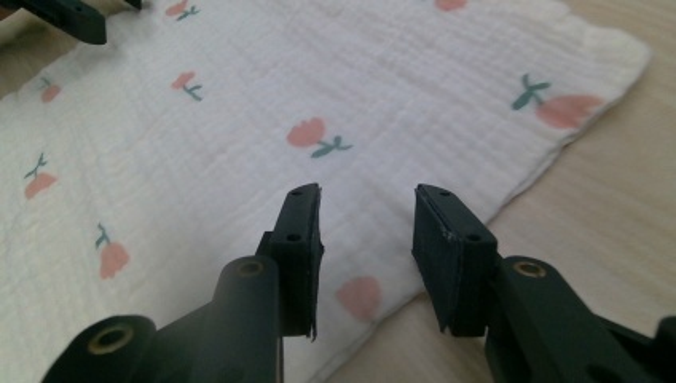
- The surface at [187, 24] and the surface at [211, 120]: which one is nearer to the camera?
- The surface at [211, 120]
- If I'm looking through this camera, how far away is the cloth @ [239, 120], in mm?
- About 167mm
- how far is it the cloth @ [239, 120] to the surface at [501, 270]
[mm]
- About 138mm
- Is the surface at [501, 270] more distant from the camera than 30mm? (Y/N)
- Y
